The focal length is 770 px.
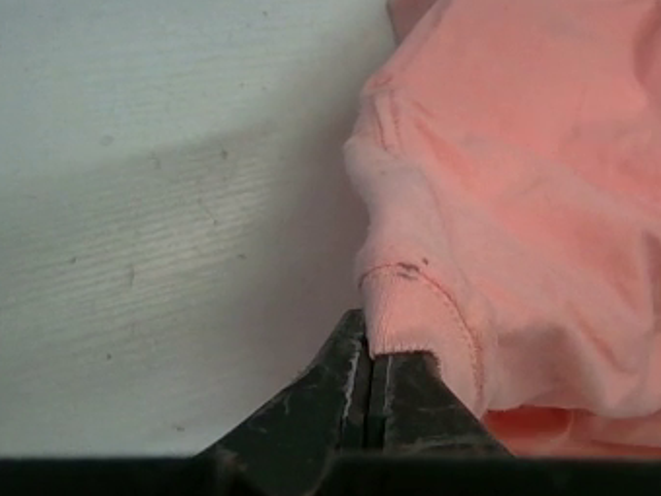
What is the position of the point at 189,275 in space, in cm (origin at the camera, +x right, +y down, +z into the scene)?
(-5.0, 1.0, 28.1)

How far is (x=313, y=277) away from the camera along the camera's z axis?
29.3cm

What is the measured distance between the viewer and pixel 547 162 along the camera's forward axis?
0.27m

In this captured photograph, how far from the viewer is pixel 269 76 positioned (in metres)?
0.30

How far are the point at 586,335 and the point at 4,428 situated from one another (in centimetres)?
18.7

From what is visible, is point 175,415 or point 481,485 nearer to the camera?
point 481,485

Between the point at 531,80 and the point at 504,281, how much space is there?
0.359 feet

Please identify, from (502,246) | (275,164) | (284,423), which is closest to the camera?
(284,423)

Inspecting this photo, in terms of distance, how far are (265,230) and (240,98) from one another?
0.168 ft

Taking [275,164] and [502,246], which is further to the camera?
[275,164]

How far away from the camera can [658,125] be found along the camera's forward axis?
29.1cm

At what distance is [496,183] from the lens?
0.816 ft

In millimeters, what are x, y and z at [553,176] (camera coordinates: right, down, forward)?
(78, -25, 262)

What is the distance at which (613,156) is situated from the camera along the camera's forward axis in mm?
284

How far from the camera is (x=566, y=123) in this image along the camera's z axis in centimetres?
28.7

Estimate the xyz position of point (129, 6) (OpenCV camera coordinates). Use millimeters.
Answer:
(-73, -88, 287)

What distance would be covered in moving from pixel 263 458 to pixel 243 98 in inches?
9.06

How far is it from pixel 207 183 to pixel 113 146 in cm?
3.5

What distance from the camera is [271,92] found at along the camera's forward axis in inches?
11.75

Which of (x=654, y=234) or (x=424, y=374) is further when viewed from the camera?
(x=654, y=234)

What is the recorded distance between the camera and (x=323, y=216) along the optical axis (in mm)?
297

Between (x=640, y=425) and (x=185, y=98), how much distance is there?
0.21 m

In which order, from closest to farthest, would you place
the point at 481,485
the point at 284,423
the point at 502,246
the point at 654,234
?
the point at 481,485 < the point at 284,423 < the point at 502,246 < the point at 654,234
